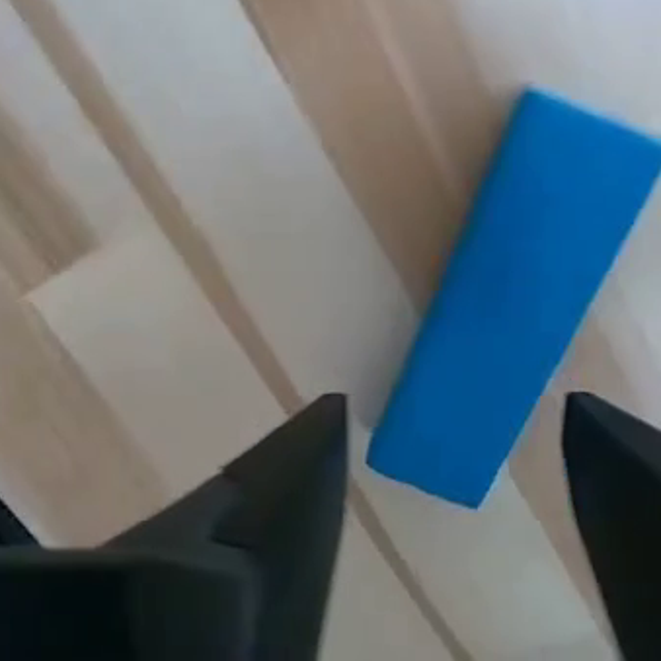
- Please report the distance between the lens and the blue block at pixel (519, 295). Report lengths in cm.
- 12.7 centimetres
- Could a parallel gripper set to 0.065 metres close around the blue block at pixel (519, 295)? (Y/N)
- Y
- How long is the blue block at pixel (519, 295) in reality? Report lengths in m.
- 0.086 metres
